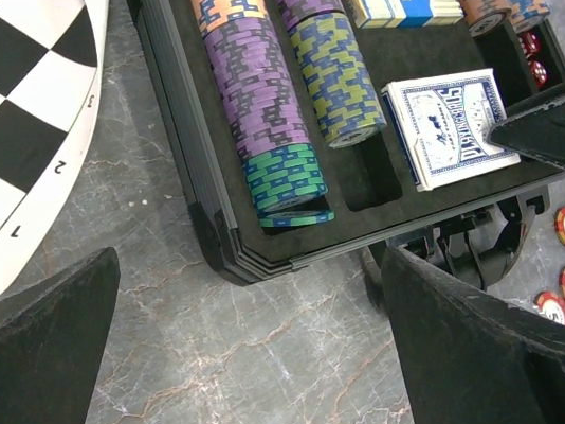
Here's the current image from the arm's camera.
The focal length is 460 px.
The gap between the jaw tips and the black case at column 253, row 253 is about 2.5 inches.
